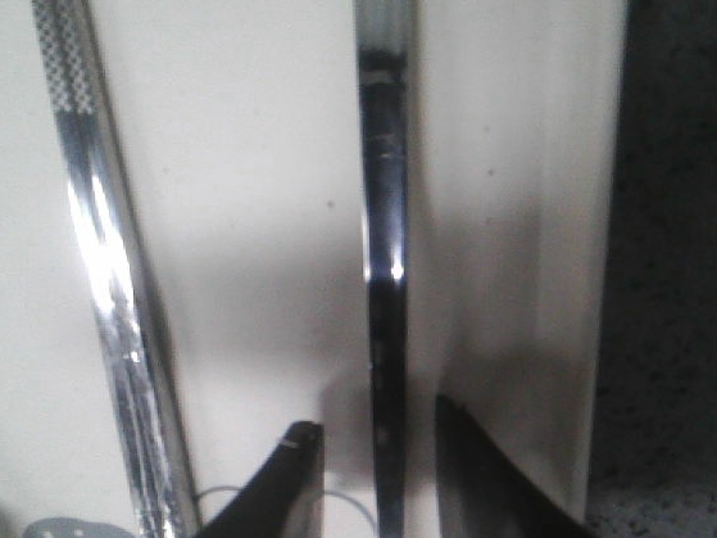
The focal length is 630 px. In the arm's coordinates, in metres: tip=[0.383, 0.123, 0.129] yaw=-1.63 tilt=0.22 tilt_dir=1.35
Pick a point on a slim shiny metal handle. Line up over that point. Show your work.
Slim shiny metal handle: at (101, 212)
Where the gripper would land: (399, 436)
Error right in the image ≈ -0.056 m
Error up in the image ≈ 0.045 m
Image right, in the arm's axes = (cos(yaw), sin(yaw)) = (cos(-1.63), sin(-1.63)) = (-0.059, -0.998)
Image up, in the arm's axes = (-sin(yaw), cos(yaw)) = (0.998, -0.059)
Move = error right × image right + error up × image up = -0.056 × (-0.059, -0.998) + 0.045 × (0.998, -0.059) = (0.048, 0.053) m
Target = tip + move = (0.383, 0.123) + (0.048, 0.053) = (0.431, 0.176) m
Length of the move = √(0.048² + 0.053²) = 0.072 m
Lined up before moving (within 0.02 m)? 0.072 ≥ 0.02, so no
